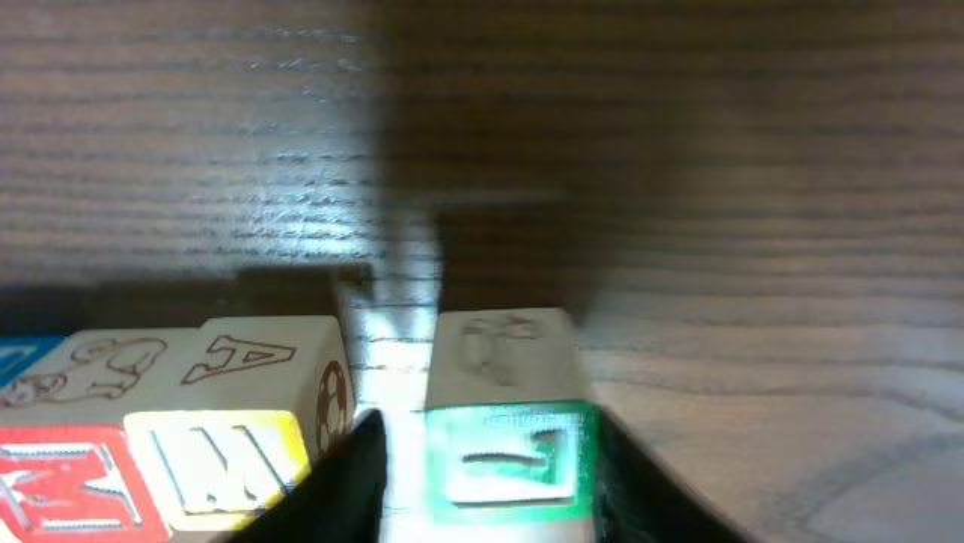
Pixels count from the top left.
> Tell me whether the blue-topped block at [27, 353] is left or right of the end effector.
left
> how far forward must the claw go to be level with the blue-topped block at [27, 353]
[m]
0.014 metres
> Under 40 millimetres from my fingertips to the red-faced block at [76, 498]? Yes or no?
no
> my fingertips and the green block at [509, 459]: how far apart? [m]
0.012 metres
